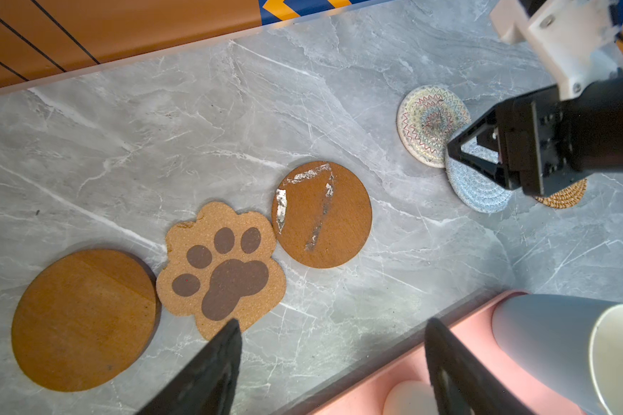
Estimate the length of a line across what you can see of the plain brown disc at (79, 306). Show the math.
True span ≈ 10.9 cm
Opposite edges: (63, 258), (105, 382)
Apparent span = √((105 − 63)² + (382 − 258)²) = 131 px
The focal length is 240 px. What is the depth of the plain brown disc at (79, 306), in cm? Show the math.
Depth = focal length × true span / apparent span = 240 × 10.9 / 131 = 20.0 cm
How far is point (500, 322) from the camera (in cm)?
25.8
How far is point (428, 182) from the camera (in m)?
0.293
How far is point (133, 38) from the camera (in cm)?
28.1
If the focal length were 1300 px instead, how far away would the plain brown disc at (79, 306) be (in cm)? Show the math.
Depth = focal length × true span / apparent span = 1300 × 10.9 / 131 = 108.2 cm
